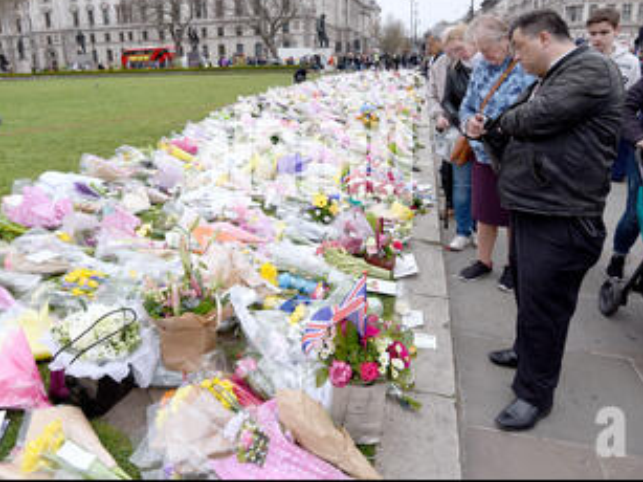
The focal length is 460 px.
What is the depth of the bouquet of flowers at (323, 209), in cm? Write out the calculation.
Edges: (307, 211), (339, 211)
Physical span: about 30.2 cm
Apparent span = 339 - 307 = 32 px
Distance from the camera = focal length * physical span / apparent span = 460 * 30.2 / 32 = 434.1 cm
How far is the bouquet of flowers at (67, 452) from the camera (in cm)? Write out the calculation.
Edges: (21, 465), (130, 476)
Physical span: about 39.4 cm
Apparent span = sqrt((130 - 21)^2 + (476 - 465)^2) = 110 px
Distance from the camera = focal length * physical span / apparent span = 460 * 39.4 / 110 = 164.8 cm
